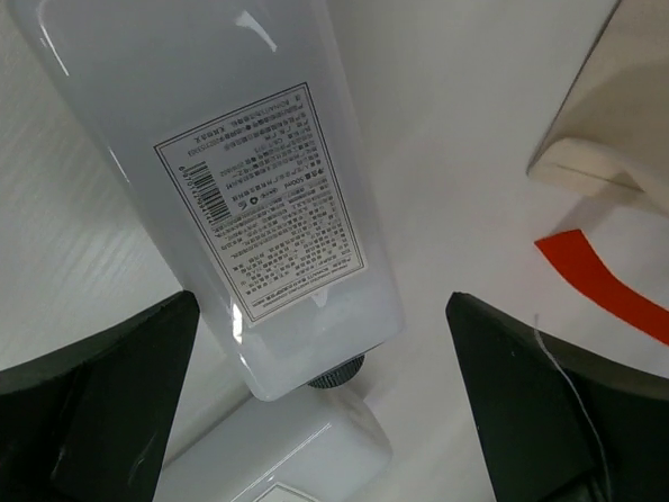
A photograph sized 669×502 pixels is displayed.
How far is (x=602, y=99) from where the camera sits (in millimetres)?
218

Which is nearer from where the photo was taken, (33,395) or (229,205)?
(33,395)

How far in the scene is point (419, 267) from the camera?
9.67 inches

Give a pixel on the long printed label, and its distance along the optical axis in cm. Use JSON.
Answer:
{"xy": [249, 167], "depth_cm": 13.4}

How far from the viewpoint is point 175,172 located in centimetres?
12.6

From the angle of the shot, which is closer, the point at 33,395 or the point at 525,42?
the point at 33,395

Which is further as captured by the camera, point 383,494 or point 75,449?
point 383,494

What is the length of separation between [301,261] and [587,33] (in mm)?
186

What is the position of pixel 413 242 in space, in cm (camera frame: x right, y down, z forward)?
(4.2, -0.5, 23.5)

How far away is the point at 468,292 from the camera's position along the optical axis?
273mm

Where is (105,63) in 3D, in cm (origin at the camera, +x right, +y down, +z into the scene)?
(-5.7, -4.7, 10.7)

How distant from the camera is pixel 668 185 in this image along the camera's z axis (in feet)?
0.659

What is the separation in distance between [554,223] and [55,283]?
0.890 feet

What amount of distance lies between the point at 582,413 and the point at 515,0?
0.609 ft

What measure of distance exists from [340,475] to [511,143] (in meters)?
0.197

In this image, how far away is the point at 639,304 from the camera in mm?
245

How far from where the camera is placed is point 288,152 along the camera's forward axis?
137 mm

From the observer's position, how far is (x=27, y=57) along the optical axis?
13.4 cm
